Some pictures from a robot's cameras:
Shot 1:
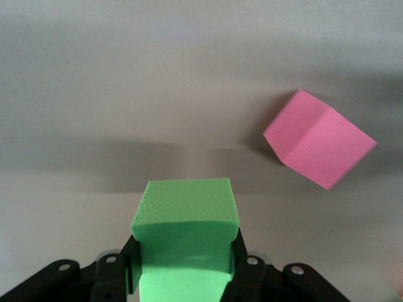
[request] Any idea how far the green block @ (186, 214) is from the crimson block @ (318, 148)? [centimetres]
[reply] approximately 13.3 cm
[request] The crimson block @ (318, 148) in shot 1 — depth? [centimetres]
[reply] approximately 20.5 cm
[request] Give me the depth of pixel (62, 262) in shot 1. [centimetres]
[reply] approximately 10.7 cm
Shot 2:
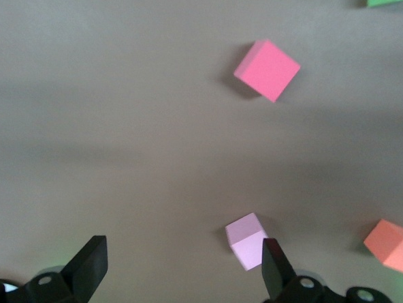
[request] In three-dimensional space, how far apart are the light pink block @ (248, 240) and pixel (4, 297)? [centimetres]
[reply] approximately 39.4 cm
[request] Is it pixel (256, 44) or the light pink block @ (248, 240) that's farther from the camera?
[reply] the light pink block @ (248, 240)
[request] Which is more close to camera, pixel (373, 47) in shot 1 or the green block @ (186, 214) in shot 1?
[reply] the green block @ (186, 214) in shot 1
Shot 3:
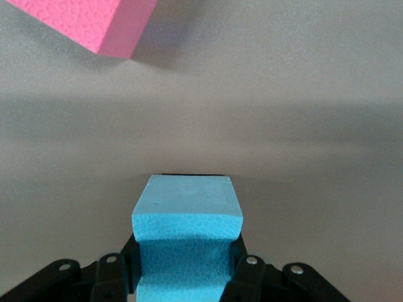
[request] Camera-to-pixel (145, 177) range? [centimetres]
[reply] approximately 19.0 cm
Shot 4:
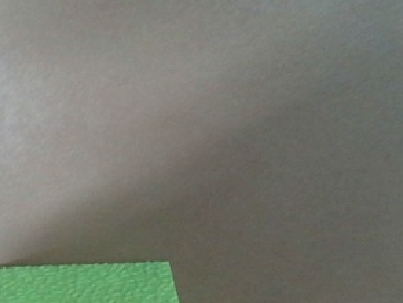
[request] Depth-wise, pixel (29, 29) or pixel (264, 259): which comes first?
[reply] pixel (29, 29)
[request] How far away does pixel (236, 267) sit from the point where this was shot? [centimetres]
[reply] approximately 18.9 cm
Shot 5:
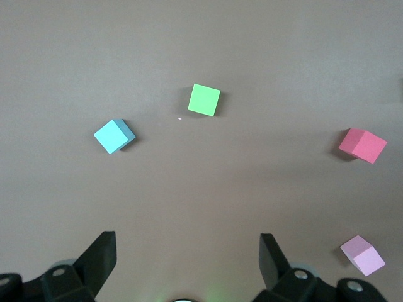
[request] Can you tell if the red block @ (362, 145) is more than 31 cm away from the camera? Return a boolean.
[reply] true
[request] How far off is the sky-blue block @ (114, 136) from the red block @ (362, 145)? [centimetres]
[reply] approximately 57.6 cm
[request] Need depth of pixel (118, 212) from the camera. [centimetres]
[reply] approximately 66.3 cm
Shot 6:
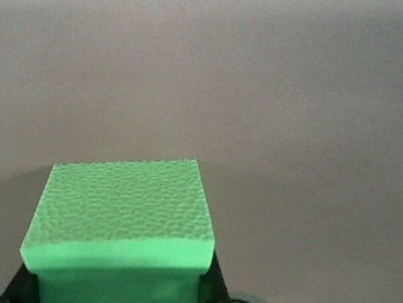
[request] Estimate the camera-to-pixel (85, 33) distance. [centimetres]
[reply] approximately 15.5 cm
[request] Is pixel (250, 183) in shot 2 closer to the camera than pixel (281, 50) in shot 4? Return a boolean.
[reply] false
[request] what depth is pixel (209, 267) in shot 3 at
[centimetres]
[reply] approximately 13.2 cm
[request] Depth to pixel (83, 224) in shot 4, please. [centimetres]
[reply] approximately 17.7 cm
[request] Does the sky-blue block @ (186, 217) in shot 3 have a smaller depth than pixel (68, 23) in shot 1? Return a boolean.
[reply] true
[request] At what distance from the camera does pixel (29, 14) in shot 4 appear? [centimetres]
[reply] approximately 16.4 cm
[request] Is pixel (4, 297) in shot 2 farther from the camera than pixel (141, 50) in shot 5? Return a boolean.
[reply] false
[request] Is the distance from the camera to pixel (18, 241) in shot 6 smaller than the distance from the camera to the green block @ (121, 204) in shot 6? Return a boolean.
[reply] false
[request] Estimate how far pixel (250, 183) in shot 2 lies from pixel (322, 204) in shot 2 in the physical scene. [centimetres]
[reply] approximately 15.2 cm
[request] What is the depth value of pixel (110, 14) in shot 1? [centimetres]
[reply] approximately 20.4 cm
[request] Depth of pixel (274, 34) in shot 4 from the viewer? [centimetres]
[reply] approximately 18.0 cm
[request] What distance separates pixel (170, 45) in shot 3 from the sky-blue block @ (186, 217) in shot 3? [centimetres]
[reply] approximately 11.0 cm
